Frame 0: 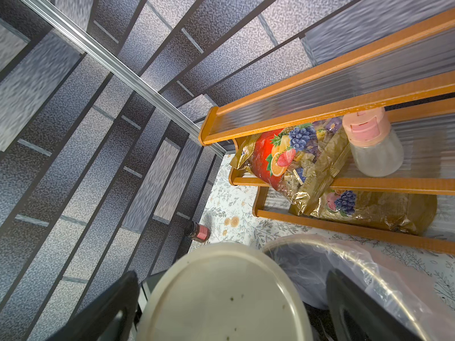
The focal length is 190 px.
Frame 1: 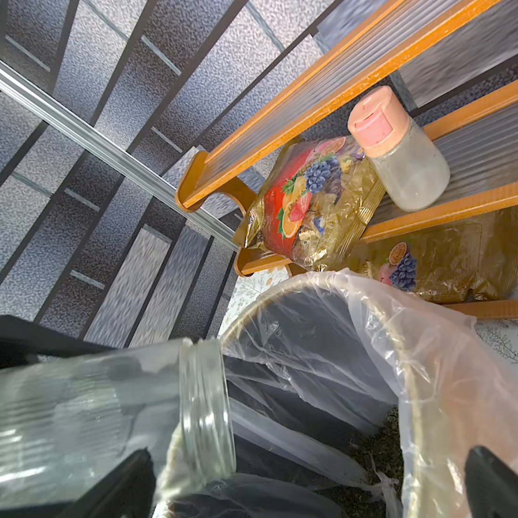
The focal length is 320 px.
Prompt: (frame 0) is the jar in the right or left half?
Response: Right

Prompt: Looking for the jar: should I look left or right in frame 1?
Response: Right

